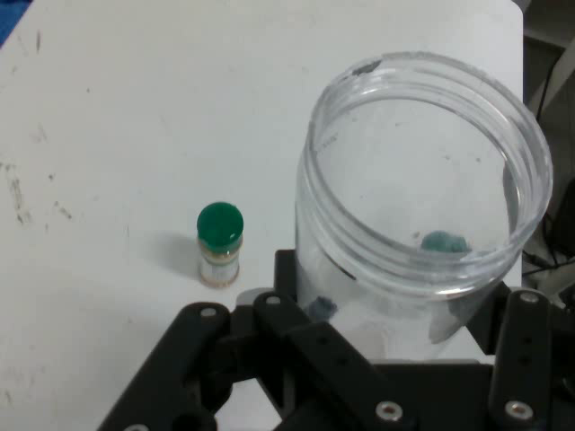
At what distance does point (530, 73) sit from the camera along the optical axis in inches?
52.63

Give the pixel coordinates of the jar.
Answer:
[422, 216]

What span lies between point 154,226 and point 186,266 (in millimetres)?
52

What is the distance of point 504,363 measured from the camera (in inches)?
4.45

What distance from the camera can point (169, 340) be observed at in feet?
0.414

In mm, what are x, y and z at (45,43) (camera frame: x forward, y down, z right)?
(613, -192, -271)

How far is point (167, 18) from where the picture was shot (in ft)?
2.143

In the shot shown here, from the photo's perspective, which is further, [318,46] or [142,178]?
[318,46]

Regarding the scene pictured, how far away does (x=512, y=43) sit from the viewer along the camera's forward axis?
704 mm

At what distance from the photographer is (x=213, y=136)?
1.913ft

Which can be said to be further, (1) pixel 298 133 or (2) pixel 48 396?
(1) pixel 298 133

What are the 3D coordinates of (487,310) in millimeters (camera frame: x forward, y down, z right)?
(161, 28, 58)

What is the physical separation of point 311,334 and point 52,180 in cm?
48.4

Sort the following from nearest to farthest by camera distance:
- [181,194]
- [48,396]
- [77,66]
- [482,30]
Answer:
[48,396]
[181,194]
[77,66]
[482,30]

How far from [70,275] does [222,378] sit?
39.9cm

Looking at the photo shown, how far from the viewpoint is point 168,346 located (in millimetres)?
124

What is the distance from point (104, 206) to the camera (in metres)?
0.530

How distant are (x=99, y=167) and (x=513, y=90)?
488 millimetres
